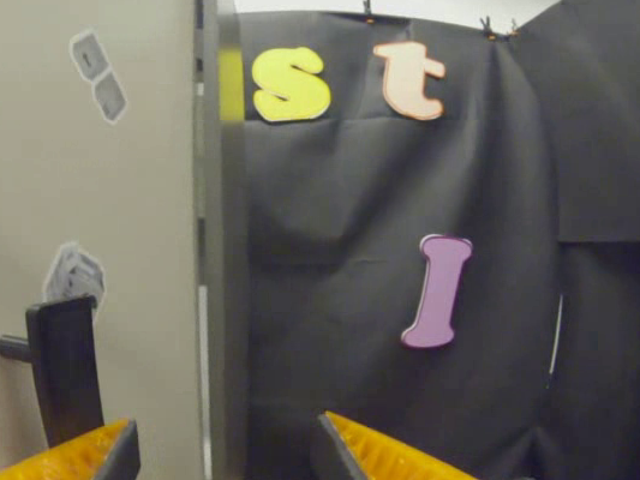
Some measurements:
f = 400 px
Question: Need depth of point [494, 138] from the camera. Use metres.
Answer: around 0.944m

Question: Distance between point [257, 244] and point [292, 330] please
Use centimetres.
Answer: around 25.1cm

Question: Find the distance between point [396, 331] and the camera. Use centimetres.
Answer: around 91.8cm

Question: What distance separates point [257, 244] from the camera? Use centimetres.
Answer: around 91.2cm

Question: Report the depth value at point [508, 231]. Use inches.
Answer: around 36.5in

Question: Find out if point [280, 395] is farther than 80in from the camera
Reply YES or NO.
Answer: NO

